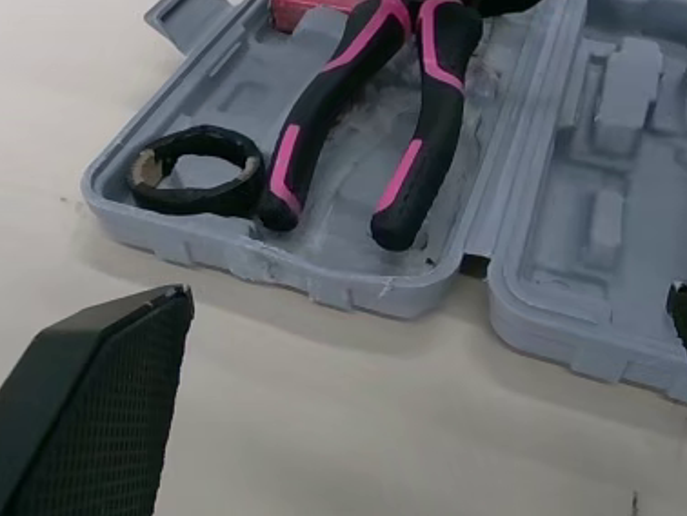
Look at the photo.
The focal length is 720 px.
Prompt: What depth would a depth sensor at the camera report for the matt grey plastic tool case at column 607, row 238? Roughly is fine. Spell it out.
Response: two hundred nine millimetres

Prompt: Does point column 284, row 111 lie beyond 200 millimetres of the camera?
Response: yes

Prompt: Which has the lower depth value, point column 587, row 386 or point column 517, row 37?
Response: point column 587, row 386

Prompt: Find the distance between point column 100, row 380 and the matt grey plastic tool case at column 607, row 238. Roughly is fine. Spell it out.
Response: one hundred seventy-two millimetres

